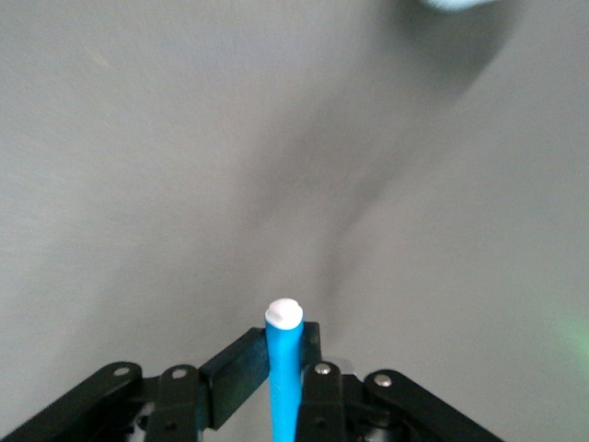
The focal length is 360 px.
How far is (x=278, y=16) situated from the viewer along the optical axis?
0.187m

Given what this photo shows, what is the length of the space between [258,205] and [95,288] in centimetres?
10.9

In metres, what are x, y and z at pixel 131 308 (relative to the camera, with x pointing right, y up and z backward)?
(-0.104, -0.054, -0.223)

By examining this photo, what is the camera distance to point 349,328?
0.278m

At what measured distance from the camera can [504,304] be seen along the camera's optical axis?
31.9 centimetres

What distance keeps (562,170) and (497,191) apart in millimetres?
62

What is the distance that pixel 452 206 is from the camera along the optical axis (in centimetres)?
26.3

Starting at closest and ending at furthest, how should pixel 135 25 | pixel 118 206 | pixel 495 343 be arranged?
pixel 135 25, pixel 118 206, pixel 495 343

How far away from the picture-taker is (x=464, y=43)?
220mm

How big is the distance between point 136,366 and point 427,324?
0.830 ft

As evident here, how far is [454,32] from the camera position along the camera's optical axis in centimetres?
21.6

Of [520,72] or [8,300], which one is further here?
[520,72]

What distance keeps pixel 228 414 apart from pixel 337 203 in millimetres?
163

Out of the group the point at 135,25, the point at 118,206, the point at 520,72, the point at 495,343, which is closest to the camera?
the point at 135,25

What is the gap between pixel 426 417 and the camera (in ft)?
0.304

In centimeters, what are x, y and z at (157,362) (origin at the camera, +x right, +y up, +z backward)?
(-9.5, -9.6, -24.2)

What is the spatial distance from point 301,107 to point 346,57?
0.038m

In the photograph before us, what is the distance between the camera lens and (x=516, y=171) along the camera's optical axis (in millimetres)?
268

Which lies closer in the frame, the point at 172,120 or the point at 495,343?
the point at 172,120

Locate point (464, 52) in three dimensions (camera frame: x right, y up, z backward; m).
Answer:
(0.105, 0.107, -0.222)

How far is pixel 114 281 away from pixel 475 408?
366mm

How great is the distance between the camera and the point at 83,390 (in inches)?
3.84
